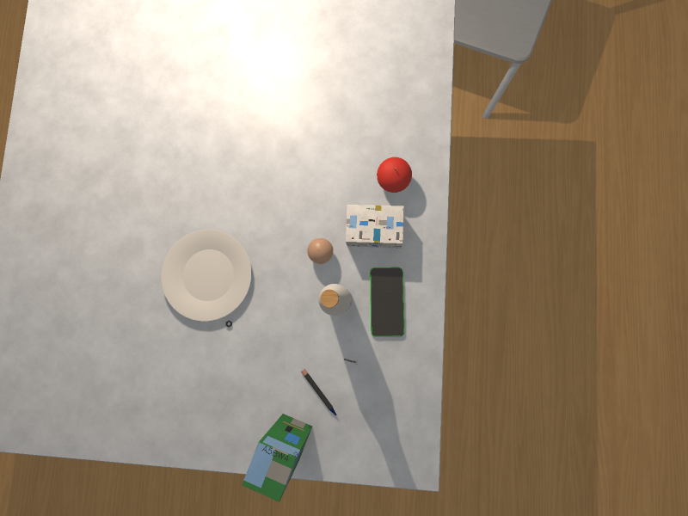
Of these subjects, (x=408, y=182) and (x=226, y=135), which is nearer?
(x=408, y=182)

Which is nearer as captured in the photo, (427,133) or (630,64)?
(427,133)

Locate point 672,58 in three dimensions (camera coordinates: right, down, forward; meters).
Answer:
(1.440, -0.878, 1.884)

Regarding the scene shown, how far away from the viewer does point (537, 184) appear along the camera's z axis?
185.6 cm

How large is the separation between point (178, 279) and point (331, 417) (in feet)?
1.50

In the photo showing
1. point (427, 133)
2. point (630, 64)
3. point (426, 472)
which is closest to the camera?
point (426, 472)

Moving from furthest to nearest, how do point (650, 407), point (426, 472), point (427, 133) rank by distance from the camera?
1. point (650, 407)
2. point (427, 133)
3. point (426, 472)

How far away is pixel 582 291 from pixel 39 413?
1.89 metres

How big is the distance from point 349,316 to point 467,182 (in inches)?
45.93

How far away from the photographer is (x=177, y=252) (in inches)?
38.27

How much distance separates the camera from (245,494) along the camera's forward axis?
1.78 metres

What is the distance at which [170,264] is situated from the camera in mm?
969

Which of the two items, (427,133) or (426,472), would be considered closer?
(426,472)

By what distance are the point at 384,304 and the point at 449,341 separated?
97.1 cm

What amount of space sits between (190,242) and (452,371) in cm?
124.9

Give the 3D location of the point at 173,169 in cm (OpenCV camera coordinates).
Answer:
(-40.2, -20.8, 101.0)

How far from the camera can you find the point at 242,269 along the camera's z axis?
3.147 ft

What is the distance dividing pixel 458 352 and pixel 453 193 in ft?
2.24

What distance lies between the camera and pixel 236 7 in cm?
105.0

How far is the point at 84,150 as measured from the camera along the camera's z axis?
1031 millimetres

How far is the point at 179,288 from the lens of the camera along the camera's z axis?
967 mm

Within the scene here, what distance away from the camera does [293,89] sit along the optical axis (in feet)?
3.33

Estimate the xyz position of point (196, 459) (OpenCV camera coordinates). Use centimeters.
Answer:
(-31.9, 43.6, 92.8)
